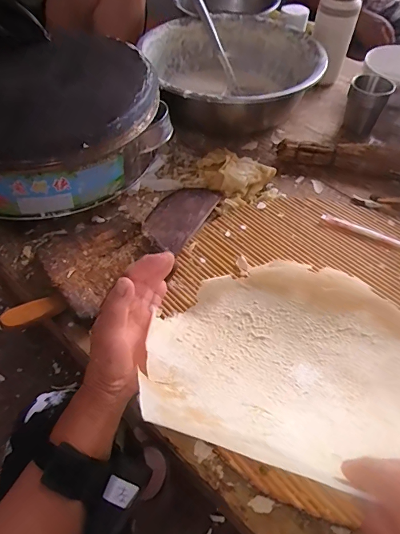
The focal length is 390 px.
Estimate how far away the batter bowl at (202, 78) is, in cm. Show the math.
Opposite edges: (143, 53), (327, 53)
Physical span ≈ 37.0 cm
Span in pixels = 327 − 143 = 184 px
Distance = focal length × physical span ÷ span in pixels = 390 × 37.0 ÷ 184 = 78.4 cm
